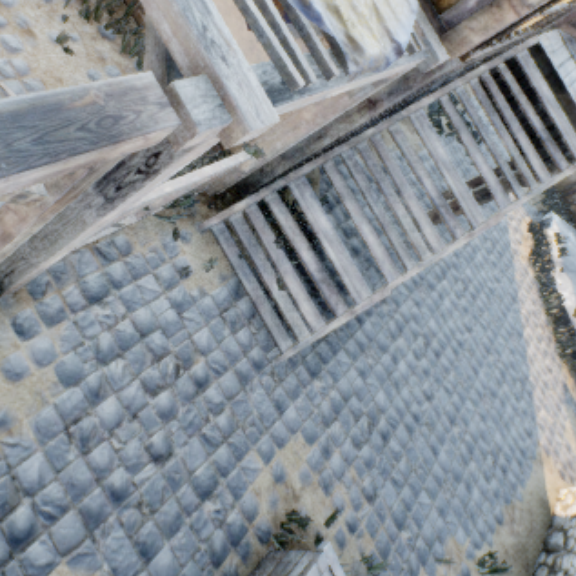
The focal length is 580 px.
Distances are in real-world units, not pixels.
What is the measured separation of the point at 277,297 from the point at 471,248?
587 cm

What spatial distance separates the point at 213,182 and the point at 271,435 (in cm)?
277

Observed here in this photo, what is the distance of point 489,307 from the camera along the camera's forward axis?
1085cm

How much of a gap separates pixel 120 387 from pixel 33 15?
386 centimetres

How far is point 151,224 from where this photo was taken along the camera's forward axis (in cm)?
590

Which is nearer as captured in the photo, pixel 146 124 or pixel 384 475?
pixel 146 124

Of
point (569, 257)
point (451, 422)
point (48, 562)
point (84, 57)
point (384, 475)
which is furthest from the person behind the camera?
point (569, 257)

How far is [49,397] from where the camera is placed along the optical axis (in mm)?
4705

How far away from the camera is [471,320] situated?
10.2 m

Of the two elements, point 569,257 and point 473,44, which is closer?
point 473,44

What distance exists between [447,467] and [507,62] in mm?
5547

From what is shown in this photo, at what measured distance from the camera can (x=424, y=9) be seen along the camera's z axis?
485 centimetres

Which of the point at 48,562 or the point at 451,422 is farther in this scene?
the point at 451,422

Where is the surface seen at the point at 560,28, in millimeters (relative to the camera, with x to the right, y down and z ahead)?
(4250, -4095, 8773)

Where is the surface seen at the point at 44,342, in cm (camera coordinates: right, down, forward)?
(-200, 41, 478)

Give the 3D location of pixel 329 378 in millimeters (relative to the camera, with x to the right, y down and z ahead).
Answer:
(475, 1015, 7153)

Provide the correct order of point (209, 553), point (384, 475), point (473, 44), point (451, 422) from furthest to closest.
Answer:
1. point (451, 422)
2. point (384, 475)
3. point (209, 553)
4. point (473, 44)

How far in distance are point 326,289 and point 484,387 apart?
14.0 ft

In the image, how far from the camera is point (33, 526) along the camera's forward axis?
4388mm

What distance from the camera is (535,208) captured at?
47.8ft

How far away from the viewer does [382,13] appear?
3934 millimetres

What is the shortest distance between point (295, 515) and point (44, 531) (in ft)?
7.96

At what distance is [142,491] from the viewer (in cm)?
506
